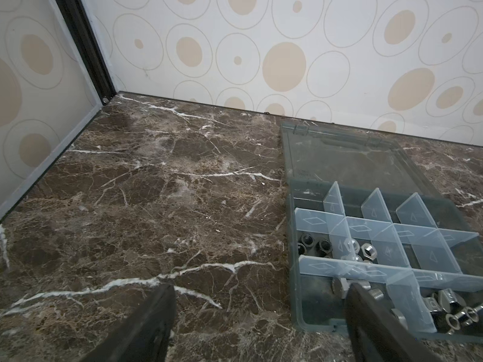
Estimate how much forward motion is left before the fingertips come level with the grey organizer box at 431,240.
17.4 cm
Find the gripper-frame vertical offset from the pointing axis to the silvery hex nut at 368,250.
Down: 15.2 cm
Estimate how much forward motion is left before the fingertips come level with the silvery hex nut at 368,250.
17.9 cm
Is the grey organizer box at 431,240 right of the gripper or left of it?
Right
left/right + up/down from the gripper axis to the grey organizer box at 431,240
Right: 26.5 cm, down: 12.8 cm
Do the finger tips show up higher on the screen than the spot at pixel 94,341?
Yes
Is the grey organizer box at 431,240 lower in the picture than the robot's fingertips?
No
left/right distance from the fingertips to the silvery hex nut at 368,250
Right: 17.7 cm
